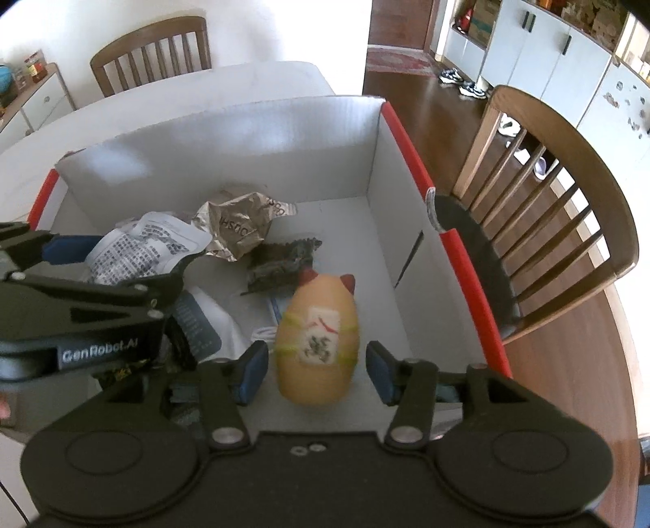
Please report the distance between the lens and the yellow cat figurine near (317, 341). (in inches)
5.7 inches
For this image, determine the depth of the box near (243, 130). (in inches)
7.8 inches
Find the distance between the yellow cat figurine near (317, 341) and the spot at (323, 331). (in inches)
0.2 inches
